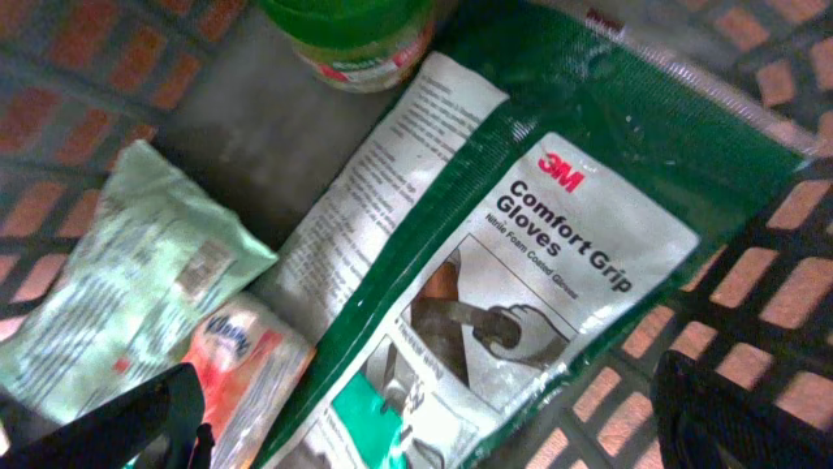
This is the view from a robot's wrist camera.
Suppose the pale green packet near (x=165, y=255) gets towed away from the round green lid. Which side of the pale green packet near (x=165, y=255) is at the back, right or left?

Right.

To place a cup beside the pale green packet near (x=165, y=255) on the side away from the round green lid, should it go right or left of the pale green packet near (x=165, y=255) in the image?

Left.

